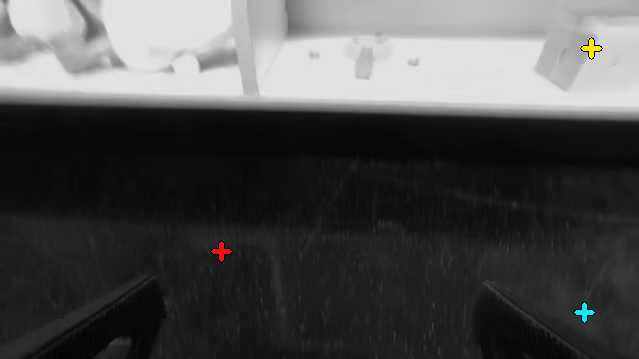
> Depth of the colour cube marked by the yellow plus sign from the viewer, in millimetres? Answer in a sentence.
The distance from the camera to the colour cube marked by the yellow plus sign is 236 mm.
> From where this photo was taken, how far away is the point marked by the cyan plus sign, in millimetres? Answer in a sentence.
The point marked by the cyan plus sign is at a depth of 212 mm.
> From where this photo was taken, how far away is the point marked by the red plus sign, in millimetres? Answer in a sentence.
From the lens, the point marked by the red plus sign is about 255 mm away.
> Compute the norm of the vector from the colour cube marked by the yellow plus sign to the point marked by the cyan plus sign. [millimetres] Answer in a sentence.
The colour cube marked by the yellow plus sign and the point marked by the cyan plus sign are 186 mm apart.
